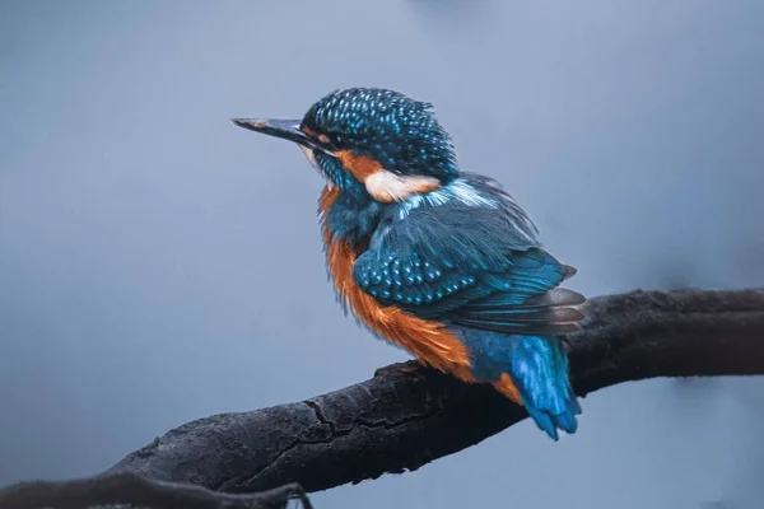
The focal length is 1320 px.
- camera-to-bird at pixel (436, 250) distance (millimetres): 381
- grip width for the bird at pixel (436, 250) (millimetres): 56
